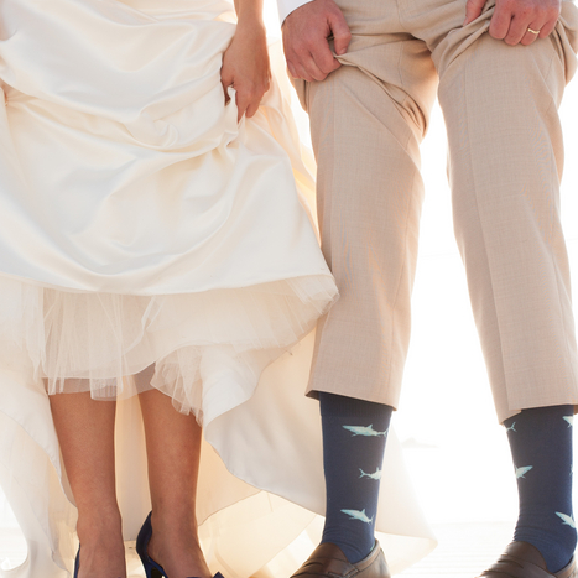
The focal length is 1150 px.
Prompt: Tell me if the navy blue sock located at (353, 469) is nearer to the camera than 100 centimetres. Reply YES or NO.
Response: NO

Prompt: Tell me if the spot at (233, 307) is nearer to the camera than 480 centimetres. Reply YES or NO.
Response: YES

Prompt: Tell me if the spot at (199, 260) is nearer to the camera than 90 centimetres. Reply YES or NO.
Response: NO

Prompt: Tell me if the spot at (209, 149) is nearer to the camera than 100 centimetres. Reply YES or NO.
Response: NO

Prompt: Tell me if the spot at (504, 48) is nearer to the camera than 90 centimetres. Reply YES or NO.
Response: NO

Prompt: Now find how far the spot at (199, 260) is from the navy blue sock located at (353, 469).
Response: 44.4 centimetres or so.

